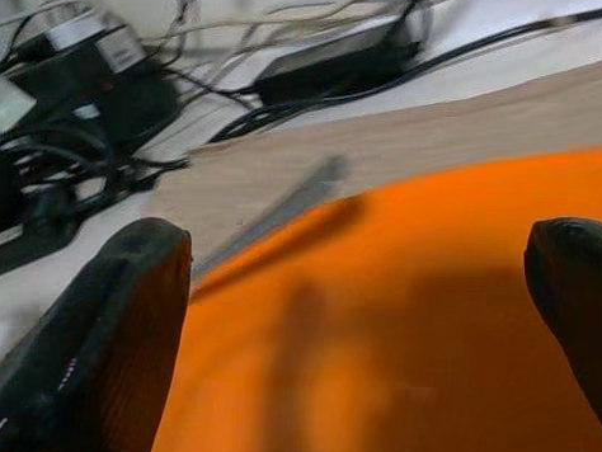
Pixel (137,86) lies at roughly 52 centimeters from the camera.
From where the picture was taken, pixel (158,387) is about 8 centimeters away.
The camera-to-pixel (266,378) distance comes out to 17 centimeters.
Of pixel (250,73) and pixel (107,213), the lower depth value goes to pixel (107,213).
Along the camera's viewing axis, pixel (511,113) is 26 centimeters out.
